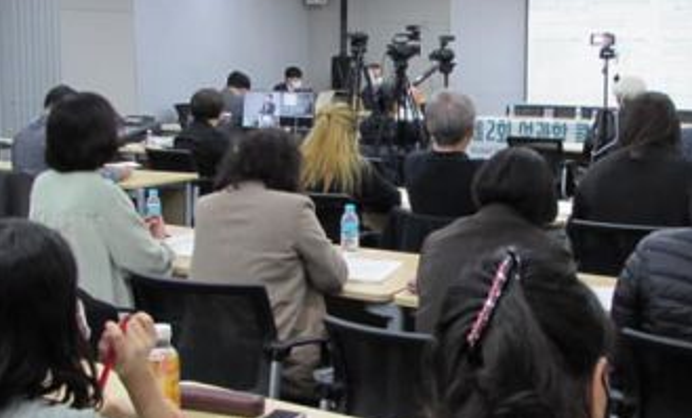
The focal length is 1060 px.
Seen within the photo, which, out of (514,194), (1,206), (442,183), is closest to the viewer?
(514,194)

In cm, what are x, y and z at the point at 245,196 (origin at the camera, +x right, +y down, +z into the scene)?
(-31, -4, 332)

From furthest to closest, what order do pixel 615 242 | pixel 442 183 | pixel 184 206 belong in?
pixel 184 206 > pixel 442 183 > pixel 615 242

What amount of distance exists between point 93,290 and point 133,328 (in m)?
1.81

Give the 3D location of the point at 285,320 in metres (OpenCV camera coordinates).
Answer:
(-0.19, 0.35, 3.30)

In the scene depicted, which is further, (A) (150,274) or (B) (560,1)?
(B) (560,1)

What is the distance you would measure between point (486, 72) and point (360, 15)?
198cm

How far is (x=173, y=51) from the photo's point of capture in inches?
483

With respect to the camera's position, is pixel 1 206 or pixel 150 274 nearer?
pixel 150 274

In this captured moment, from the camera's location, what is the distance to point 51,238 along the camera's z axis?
1583 millimetres

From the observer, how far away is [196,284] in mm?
3077

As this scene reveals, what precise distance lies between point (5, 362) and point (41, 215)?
2017 mm

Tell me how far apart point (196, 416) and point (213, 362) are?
950 mm

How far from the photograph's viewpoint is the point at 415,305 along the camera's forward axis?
346cm

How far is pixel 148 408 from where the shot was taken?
175 cm

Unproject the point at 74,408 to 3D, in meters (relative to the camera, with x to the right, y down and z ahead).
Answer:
(-0.39, 0.29, 1.55)

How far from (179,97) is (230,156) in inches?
366

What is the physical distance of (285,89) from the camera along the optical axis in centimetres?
1146

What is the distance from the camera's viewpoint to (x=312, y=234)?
331cm

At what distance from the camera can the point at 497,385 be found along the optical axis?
3.50ft

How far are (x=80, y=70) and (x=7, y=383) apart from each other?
29.9 feet

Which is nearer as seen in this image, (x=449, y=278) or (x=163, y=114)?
(x=449, y=278)

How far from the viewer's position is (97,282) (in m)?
3.51
